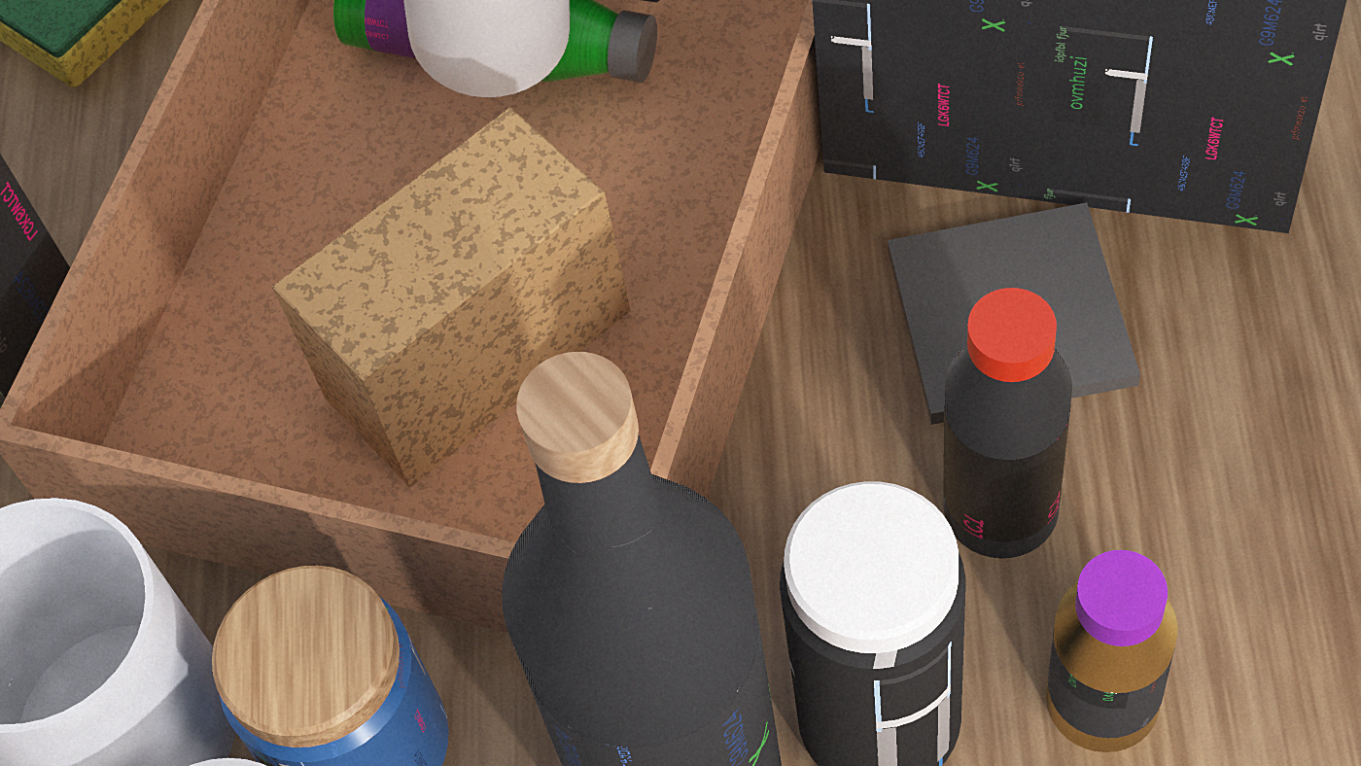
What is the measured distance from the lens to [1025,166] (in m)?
0.938

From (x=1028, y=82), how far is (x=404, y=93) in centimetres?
29.2

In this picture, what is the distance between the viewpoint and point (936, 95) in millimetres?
909

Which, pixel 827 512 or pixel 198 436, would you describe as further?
pixel 198 436

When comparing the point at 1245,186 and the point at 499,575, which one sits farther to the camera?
the point at 1245,186

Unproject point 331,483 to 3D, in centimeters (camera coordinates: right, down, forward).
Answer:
(-14.3, 4.1, 91.9)

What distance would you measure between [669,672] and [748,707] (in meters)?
0.066

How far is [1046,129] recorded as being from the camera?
2.994 feet

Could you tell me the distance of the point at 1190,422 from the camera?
35.39 inches

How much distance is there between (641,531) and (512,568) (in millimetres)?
66

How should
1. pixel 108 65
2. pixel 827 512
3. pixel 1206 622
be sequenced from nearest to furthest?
pixel 827 512, pixel 1206 622, pixel 108 65

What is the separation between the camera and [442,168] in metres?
0.882

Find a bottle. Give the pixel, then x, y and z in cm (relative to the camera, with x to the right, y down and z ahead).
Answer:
(1006, 427), at (11.5, 1.6, 79.0)

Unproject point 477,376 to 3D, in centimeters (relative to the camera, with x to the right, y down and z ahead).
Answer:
(-8.1, -0.3, 89.4)

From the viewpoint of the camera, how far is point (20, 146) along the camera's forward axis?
1.026 meters

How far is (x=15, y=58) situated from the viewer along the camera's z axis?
3.452 feet

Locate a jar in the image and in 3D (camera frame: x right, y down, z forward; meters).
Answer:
(326, 676), at (-0.122, 0.101, 0.773)

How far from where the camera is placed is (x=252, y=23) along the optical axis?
995 mm

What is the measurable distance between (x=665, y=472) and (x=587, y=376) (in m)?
0.243
